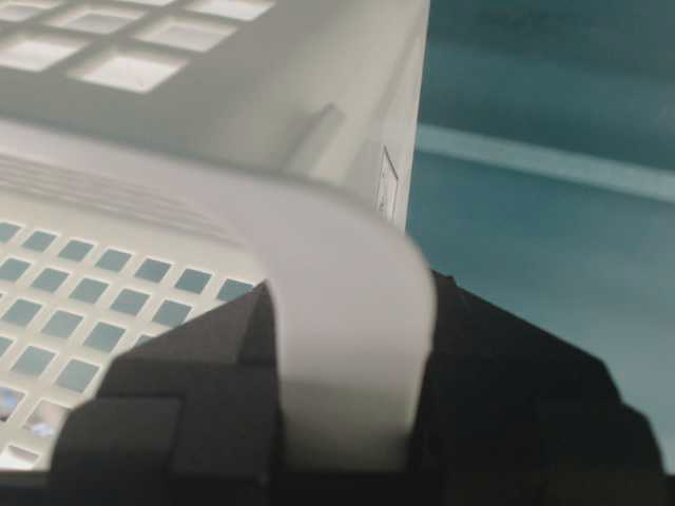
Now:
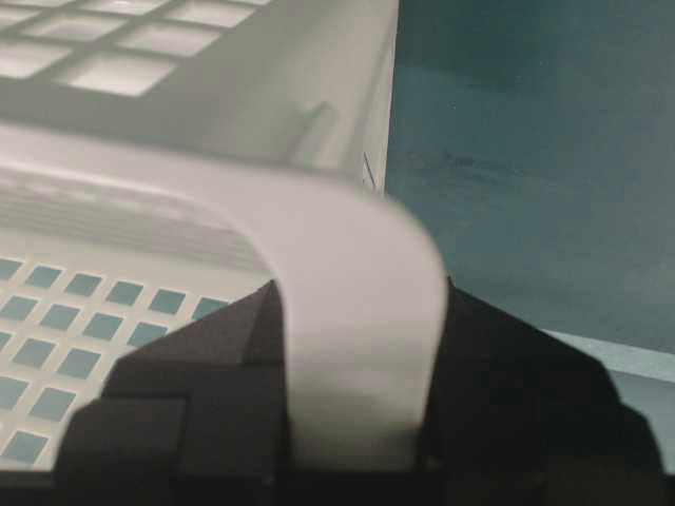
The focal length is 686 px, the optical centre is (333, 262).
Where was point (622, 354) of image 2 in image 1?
[661, 180]
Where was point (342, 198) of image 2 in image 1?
moved
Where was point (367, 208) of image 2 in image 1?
moved
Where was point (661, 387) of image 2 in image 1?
out of view
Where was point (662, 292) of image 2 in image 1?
out of view
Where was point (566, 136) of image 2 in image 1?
out of view
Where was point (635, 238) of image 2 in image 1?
[674, 79]
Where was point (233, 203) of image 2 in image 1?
moved
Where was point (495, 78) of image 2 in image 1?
out of view
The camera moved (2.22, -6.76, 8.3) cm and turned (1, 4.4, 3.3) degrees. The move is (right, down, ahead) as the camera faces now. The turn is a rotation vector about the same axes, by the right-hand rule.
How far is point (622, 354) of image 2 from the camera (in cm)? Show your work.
In image 1: (661, 180)
Lens distortion: small
Corrected for the turn = (661, 180) rotated by (-1, -4.4, -3.3) degrees = (593, 178)
Disparity in y = 178 - 354 = -176 px
Pixels from centre = 178 - 262 = -84 px
Depth = (focal length * move down - pixels from centre * move ahead) / disparity = (686 * (-6.76) - (-84) * 8.3) / (-176) = (-4637.36 - (-697.2)) / (-176) = -3940.16 / (-176) = 22.4 cm
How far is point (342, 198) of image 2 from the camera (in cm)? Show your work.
In image 1: it moved, so can't triangulate
Estimated depth ≈ 7.7 cm
